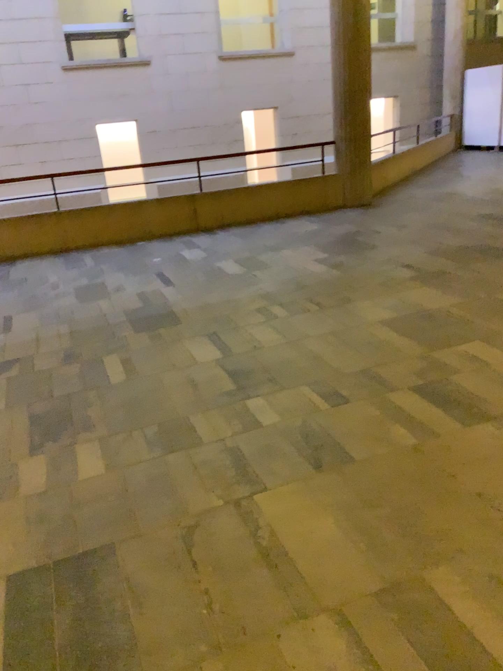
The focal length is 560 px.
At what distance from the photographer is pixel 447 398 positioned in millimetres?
2785

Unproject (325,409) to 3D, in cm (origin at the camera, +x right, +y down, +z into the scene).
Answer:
(37, 41, 279)

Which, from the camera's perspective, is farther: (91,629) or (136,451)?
(136,451)

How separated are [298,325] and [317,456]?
1.62 meters

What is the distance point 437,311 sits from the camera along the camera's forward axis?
3957 mm

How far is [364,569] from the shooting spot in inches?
70.6

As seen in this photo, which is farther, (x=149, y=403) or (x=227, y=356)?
(x=227, y=356)

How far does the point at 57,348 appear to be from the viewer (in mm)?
3883

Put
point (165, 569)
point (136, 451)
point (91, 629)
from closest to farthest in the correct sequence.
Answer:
1. point (91, 629)
2. point (165, 569)
3. point (136, 451)

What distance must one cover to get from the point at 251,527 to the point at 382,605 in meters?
0.55

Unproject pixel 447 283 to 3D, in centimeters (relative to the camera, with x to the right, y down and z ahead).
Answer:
(162, -37, 455)

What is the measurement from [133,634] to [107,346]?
2.43 meters

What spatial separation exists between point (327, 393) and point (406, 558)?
1199 millimetres

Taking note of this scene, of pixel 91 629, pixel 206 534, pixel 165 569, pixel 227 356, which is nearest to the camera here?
pixel 91 629

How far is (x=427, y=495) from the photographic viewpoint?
6.92ft

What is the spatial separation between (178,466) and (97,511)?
0.39 meters

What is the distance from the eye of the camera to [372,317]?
13.0ft

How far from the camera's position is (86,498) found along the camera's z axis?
2275 mm

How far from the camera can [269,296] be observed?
4.60m

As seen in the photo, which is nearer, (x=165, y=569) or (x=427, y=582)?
(x=427, y=582)

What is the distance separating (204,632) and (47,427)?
1567mm

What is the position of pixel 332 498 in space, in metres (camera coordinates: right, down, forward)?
(0.32, 0.65, 2.14)

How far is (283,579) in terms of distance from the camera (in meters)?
1.79
